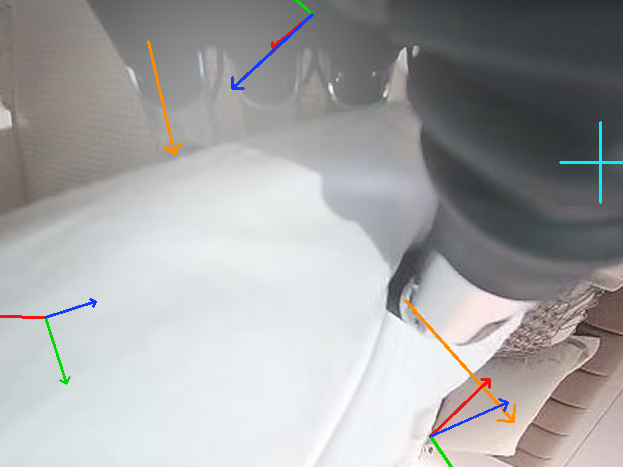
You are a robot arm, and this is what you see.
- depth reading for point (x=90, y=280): 0.087 meters
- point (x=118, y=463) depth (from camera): 0.076 meters
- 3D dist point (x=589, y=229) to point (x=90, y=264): 0.087 meters
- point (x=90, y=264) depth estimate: 0.087 meters
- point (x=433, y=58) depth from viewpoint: 0.069 meters
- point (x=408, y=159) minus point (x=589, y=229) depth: 0.041 meters
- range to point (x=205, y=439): 0.087 meters
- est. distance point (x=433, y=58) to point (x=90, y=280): 0.070 meters
